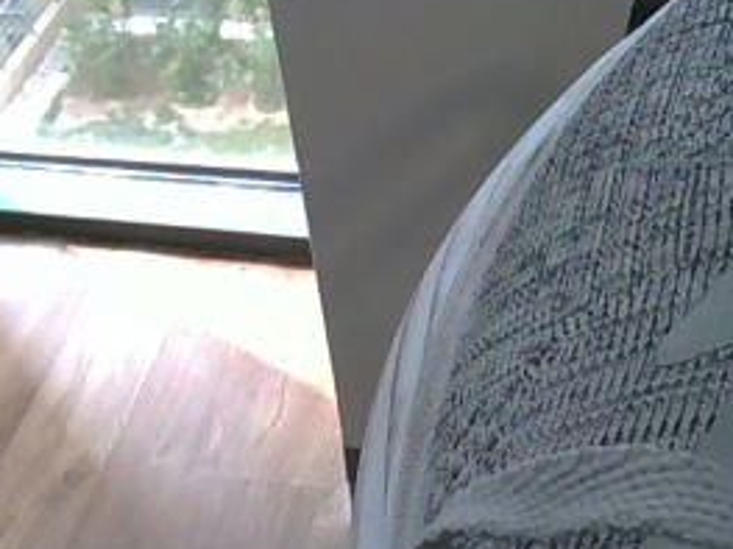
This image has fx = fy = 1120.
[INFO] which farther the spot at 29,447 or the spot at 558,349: The spot at 29,447
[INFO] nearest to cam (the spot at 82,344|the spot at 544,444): The spot at 544,444
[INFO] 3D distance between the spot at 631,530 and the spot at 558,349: 34mm
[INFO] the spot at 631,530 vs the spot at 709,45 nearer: The spot at 631,530
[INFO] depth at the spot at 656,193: 125mm
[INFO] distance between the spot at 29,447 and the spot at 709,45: 1120mm
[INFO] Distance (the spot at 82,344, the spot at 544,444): 1222mm
